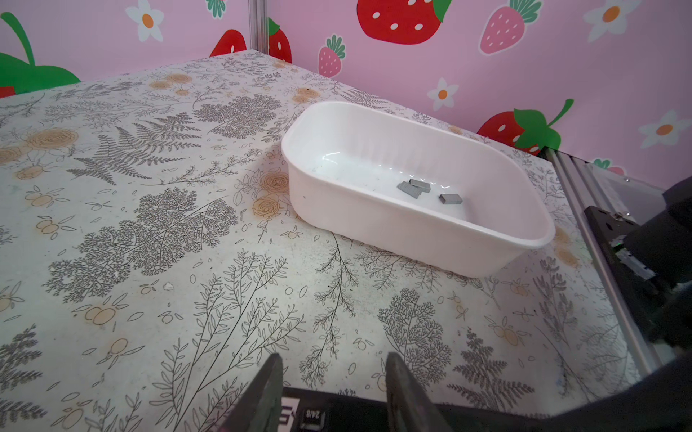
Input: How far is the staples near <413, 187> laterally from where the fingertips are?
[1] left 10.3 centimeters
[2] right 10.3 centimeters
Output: [2]
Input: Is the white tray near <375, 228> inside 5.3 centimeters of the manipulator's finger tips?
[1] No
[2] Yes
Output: [1]
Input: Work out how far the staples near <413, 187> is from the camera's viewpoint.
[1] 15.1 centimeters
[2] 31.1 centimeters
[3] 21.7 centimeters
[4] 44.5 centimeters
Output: [2]
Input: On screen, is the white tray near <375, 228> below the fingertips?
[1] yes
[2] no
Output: [2]
